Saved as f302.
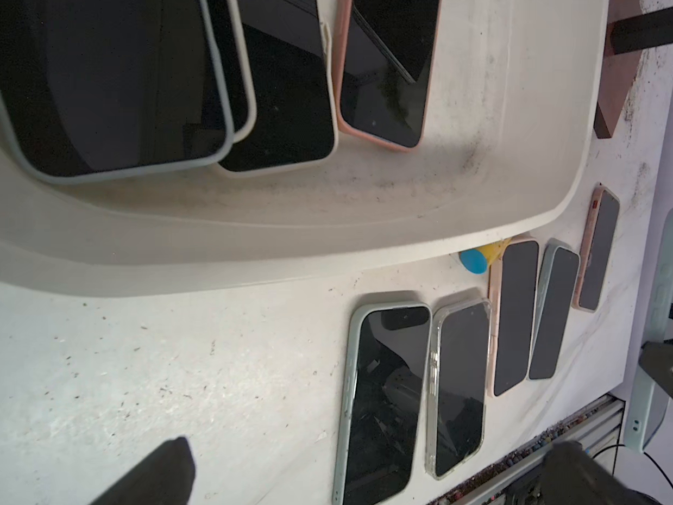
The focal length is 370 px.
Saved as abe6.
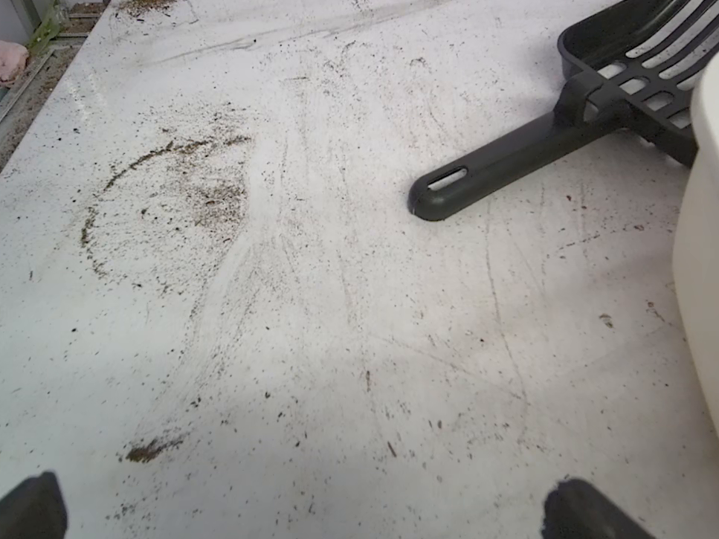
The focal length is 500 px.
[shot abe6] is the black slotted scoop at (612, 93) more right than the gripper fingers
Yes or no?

yes

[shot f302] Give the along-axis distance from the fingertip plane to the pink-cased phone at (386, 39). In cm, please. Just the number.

20.3

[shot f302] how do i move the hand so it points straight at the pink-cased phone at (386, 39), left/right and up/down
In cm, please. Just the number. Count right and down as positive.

0.9, -9.7

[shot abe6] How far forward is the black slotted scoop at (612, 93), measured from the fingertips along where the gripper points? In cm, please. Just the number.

18.3

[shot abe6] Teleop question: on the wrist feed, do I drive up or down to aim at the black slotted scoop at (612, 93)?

up

